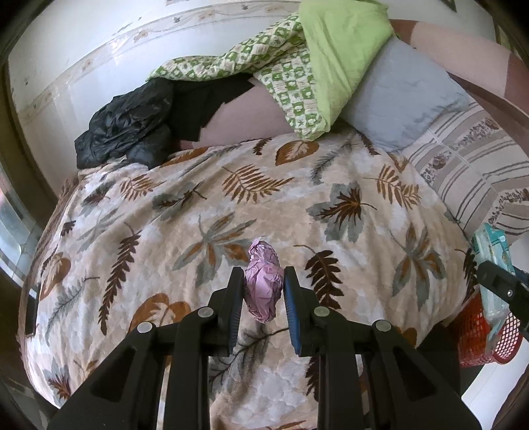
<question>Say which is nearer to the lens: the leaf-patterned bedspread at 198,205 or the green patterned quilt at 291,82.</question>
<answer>the leaf-patterned bedspread</answer>
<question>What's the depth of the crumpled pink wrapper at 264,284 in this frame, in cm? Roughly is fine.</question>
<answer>10 centimeters</answer>
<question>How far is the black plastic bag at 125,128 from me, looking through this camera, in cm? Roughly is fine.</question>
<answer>51 centimeters</answer>
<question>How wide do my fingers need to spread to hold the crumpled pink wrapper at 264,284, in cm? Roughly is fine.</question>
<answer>2 centimeters</answer>
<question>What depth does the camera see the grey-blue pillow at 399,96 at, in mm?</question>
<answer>409 millimeters</answer>
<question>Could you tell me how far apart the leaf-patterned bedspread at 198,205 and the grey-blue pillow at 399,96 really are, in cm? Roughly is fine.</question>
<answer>63 centimeters</answer>
